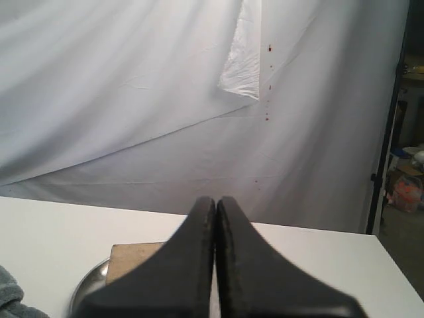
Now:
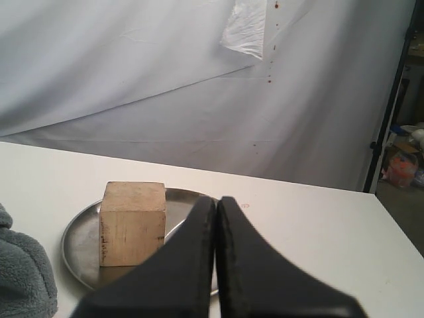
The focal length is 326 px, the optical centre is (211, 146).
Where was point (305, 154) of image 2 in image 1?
[307, 187]
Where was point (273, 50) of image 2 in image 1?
[269, 89]
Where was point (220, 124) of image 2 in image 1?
[221, 162]
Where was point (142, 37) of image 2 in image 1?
[143, 84]
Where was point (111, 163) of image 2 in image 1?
[116, 215]
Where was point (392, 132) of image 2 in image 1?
[394, 156]
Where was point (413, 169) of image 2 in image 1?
[418, 193]
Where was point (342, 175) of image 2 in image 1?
[346, 207]
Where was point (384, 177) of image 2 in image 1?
[390, 201]
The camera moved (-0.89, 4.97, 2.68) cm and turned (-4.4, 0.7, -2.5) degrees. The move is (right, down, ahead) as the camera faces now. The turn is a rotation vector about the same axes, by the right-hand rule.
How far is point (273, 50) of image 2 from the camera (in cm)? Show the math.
Match in image 1: (269, 89)
Lens distortion: small
With the camera's turn undone = (269, 89) rotated by (4.4, -0.7, 2.5) degrees = (269, 66)
Shift in y = 66 - 50 = 16 px
Pixels from centre = 66 - 146 = -80 px
Depth = (focal length · move down - pixels from centre · move ahead) / shift = (326 · 4.97 - (-80) · 2.68) / 16 = (1620.22 - (-214.4)) / 16 = 1834.62 / 16 = 114.7 cm
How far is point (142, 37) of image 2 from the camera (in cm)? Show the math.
Match in image 1: (143, 84)
Lens distortion: small
With the camera's turn undone = (143, 84) rotated by (4.4, -0.7, 2.5) degrees = (141, 54)
Shift in y = 54 - 37 = 17 px
Pixels from centre = 54 - 146 = -92 px
Depth = (focal length · move down - pixels from centre · move ahead) / shift = (326 · 4.97 - (-92) · 2.68) / 17 = (1620.22 - (-246.56)) / 17 = 1866.78 / 17 = 109.8 cm
